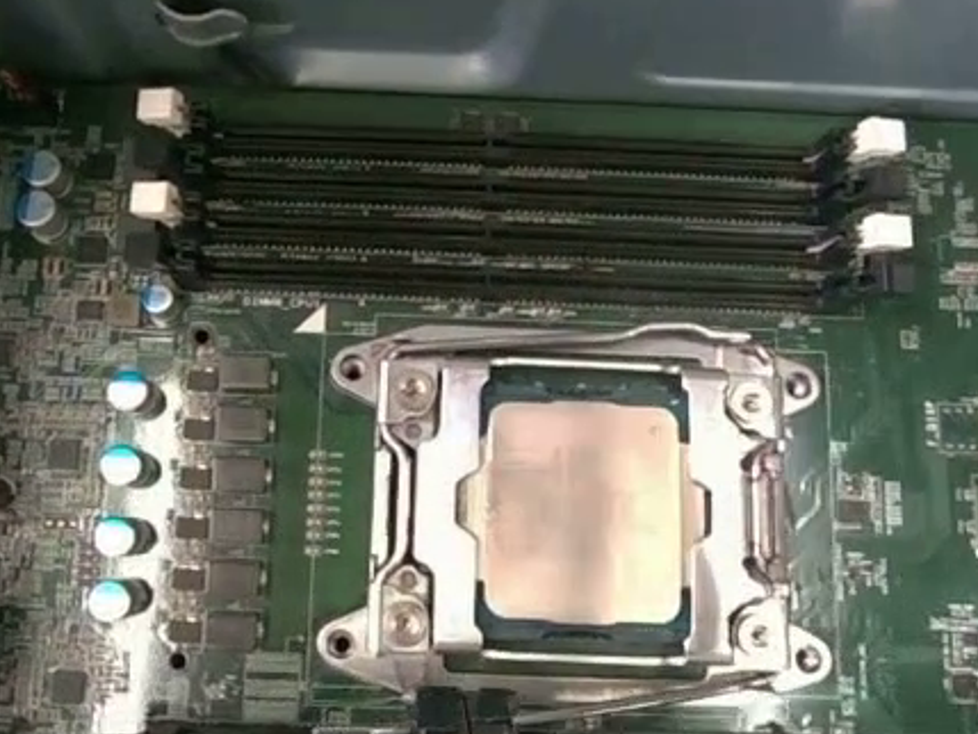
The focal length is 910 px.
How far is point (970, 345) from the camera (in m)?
0.194
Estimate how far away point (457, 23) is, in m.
0.183
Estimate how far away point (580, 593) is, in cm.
17.6
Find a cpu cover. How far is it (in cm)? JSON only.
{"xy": [753, 520], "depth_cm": 18.1}
